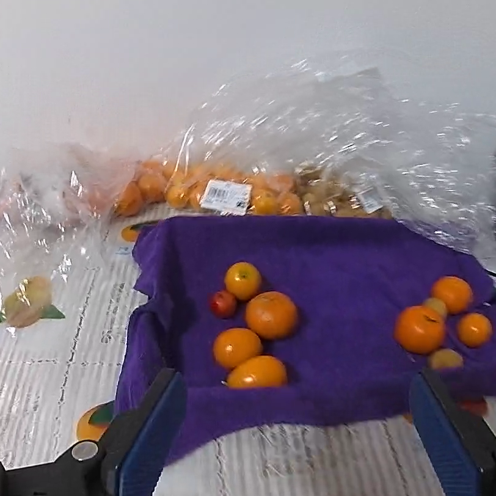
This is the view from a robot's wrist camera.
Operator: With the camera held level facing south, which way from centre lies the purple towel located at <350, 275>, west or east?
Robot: west
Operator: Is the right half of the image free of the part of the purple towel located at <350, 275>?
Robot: no
